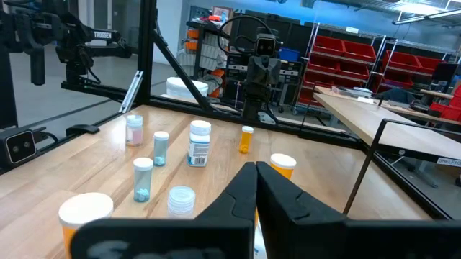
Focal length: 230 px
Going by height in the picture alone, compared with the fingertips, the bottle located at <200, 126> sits higher.
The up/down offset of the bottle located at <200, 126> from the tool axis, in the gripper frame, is 91 mm down.
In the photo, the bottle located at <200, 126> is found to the left of the gripper.
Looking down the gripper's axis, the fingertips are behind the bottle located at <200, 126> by 316 mm.
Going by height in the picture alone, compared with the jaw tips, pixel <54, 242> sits lower.
